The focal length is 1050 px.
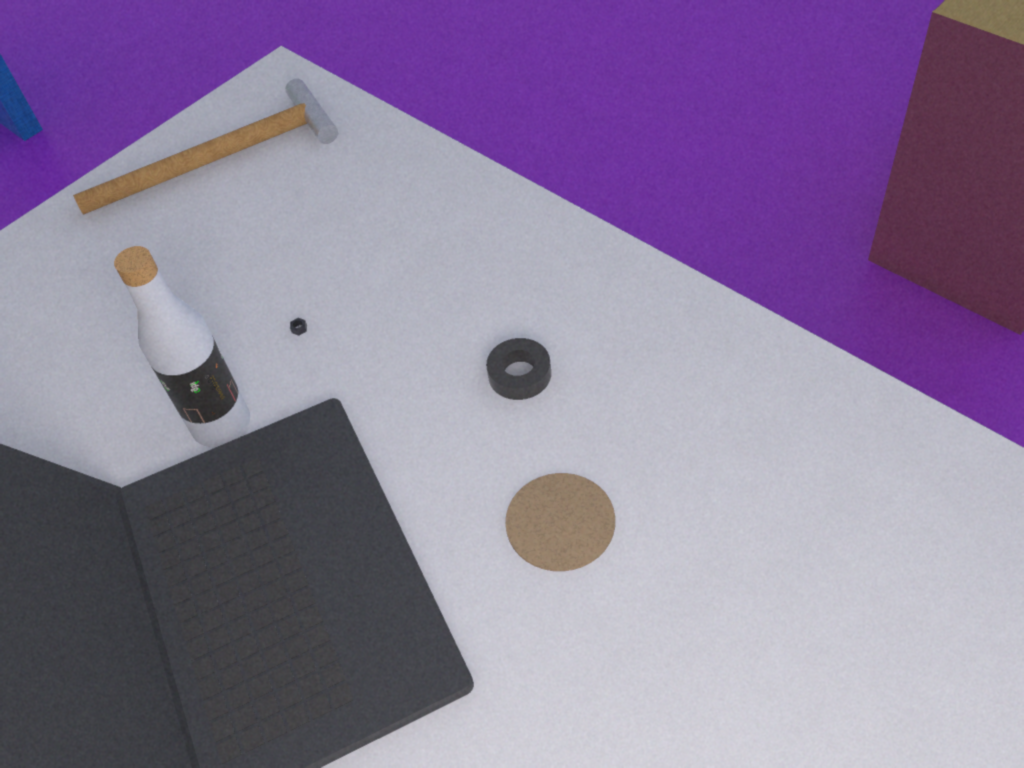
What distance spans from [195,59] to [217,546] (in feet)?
7.44

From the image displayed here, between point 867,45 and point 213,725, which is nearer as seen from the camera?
point 213,725

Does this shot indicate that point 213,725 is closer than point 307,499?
Yes

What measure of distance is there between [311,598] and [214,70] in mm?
2275

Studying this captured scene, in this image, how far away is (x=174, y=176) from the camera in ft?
4.12

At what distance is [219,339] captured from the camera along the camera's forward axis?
3.612 feet

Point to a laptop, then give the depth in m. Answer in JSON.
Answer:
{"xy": [214, 609], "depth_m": 0.897}

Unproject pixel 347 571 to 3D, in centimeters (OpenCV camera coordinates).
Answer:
(-14.3, 16.3, 90.8)

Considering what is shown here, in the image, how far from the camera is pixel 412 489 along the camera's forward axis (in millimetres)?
967

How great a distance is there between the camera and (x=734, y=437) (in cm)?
96.9

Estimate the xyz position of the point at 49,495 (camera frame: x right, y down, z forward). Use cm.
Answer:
(-39.3, 9.5, 88.8)

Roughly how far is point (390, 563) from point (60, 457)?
367 millimetres

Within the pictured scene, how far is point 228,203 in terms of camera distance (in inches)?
48.40

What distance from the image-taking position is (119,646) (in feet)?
2.73

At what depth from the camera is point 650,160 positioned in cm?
244.9

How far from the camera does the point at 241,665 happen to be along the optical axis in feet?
2.83

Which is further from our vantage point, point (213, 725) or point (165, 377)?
point (165, 377)

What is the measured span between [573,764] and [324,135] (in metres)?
0.80
